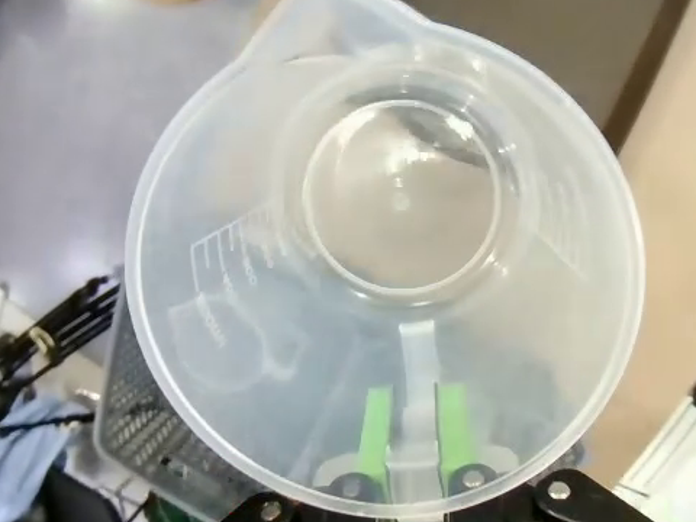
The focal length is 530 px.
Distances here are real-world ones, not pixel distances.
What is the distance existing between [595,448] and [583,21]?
461 millimetres

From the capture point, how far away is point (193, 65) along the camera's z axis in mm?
1449

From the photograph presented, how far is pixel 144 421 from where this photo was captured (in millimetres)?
609

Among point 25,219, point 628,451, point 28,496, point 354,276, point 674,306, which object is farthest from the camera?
point 25,219

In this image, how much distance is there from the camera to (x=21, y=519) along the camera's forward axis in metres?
1.492

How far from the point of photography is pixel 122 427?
578 mm

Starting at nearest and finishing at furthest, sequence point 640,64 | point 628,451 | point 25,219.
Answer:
point 640,64 < point 628,451 < point 25,219

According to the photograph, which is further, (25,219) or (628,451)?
(25,219)

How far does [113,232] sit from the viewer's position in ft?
5.531

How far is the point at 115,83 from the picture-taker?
60.28 inches

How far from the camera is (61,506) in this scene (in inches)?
61.39

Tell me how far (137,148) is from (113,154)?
0.101 meters

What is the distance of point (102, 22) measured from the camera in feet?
4.898

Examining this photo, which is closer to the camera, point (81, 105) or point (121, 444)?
point (121, 444)

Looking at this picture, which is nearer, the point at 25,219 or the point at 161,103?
the point at 161,103

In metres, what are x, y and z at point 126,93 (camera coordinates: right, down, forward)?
(-0.709, -0.536, 1.528)

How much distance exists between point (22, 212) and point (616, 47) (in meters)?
2.037

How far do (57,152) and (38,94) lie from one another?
239 mm

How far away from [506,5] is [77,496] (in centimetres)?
184.5

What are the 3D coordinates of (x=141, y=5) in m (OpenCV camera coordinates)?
(-0.658, -0.809, 1.445)

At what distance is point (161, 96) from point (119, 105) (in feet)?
0.560

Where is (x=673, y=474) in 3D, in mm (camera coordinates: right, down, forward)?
(493, 324, 647)

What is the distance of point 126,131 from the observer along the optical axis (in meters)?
1.565
